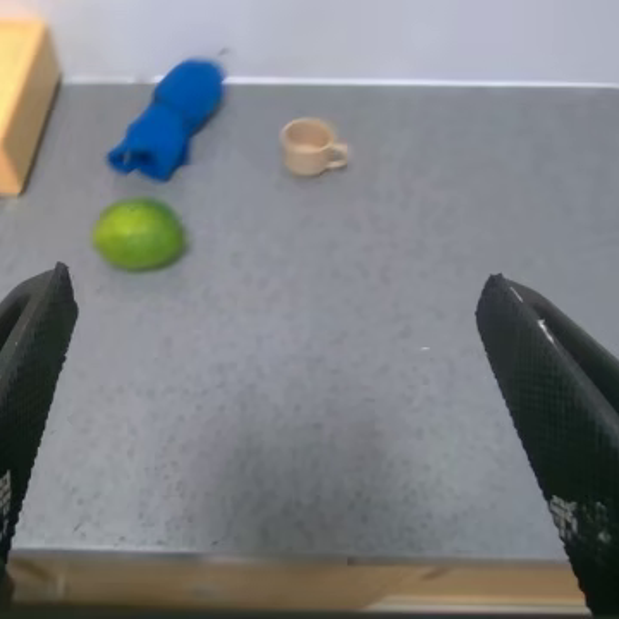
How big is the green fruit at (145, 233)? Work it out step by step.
Real size ≈ 8.1 cm
Endpoints: (93, 233), (183, 233)
Size in the image = 183 − 93 = 90 px
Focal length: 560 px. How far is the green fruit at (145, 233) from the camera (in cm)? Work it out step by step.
Distance from the camera = focal length × real size ÷ size in the image = 560 × 8.1 ÷ 90 = 50.4 cm
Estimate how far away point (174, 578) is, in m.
0.420
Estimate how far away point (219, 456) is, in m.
0.440
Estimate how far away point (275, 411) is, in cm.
46.1
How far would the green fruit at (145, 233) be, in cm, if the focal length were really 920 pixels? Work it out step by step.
Distance from the camera = focal length × real size ÷ size in the image = 920 × 8.1 ÷ 90 = 82.8 cm
